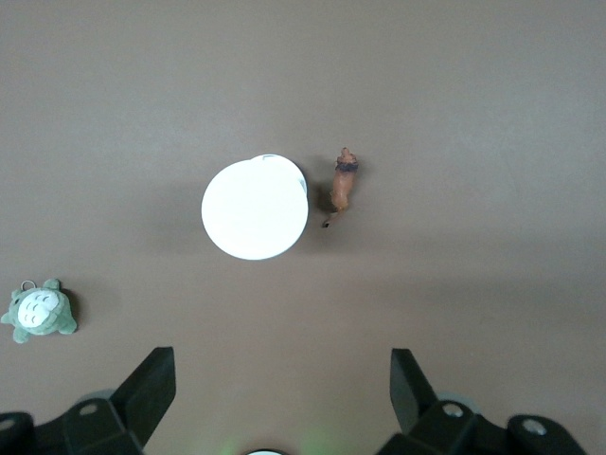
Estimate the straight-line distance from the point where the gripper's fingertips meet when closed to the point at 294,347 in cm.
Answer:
51.0

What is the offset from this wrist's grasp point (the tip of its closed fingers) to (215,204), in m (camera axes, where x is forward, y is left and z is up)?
(0.236, 0.088, 0.092)

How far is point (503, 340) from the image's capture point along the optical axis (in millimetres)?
650

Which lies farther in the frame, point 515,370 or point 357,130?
point 515,370

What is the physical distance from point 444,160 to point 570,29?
0.280 metres

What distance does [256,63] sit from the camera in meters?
0.589

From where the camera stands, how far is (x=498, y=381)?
66.0 centimetres

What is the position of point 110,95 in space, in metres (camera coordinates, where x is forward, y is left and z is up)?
(0.594, 0.319, 0.222)

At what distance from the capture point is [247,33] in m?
0.583

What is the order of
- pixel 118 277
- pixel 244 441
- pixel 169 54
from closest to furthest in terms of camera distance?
pixel 169 54 → pixel 118 277 → pixel 244 441

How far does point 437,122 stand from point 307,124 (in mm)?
216

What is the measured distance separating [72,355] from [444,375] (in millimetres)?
674

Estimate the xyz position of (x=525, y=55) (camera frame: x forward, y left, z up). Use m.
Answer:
(0.588, -0.354, 0.284)

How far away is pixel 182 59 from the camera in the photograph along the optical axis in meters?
0.587

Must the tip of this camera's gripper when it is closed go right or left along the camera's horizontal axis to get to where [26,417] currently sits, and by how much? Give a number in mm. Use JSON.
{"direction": "left", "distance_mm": 67}

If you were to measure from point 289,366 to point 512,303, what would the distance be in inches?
16.18

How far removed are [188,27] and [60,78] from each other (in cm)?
22.5

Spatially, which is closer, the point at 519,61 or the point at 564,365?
the point at 519,61

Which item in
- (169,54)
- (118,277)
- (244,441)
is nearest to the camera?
(169,54)

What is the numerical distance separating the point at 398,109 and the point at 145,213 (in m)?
0.457

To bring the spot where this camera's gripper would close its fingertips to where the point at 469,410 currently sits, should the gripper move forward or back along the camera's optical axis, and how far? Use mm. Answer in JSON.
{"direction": "back", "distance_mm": 59}

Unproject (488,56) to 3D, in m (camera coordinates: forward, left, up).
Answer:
(0.588, -0.294, 0.283)

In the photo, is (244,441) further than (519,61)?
Yes

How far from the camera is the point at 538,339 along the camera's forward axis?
2.131ft

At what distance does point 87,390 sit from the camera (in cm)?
66.8

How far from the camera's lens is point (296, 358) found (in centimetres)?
65.7

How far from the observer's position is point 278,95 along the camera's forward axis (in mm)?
596
